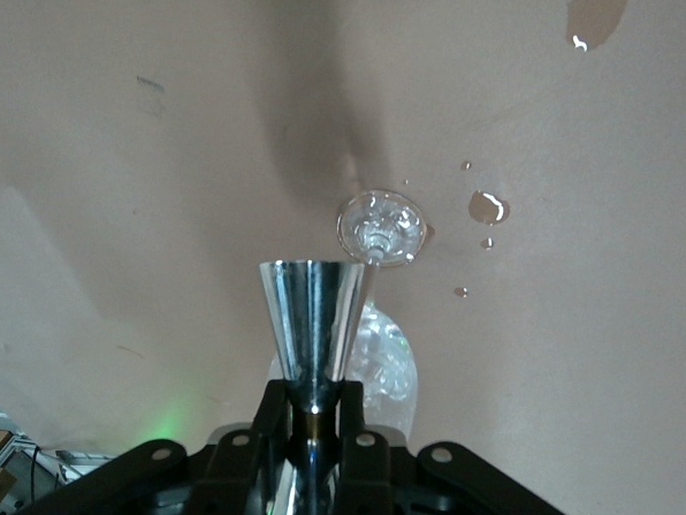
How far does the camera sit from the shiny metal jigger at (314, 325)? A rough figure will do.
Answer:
5 in from the camera.
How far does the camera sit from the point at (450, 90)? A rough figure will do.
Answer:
10 in from the camera.
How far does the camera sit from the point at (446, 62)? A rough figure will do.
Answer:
10 in from the camera.
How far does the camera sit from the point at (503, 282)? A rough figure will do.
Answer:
14 in from the camera.
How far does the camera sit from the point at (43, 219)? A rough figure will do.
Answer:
16 in from the camera.
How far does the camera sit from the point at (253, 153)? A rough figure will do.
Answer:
13 in from the camera.
